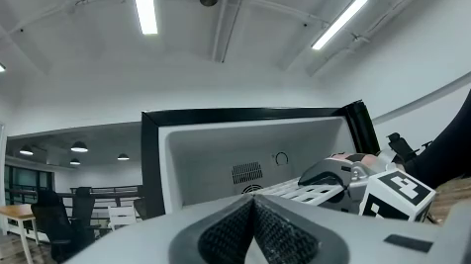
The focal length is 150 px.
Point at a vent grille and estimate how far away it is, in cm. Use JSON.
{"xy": [243, 172], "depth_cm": 39.7}
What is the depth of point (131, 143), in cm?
298.3
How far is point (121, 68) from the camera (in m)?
2.228
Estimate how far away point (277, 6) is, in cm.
178.4
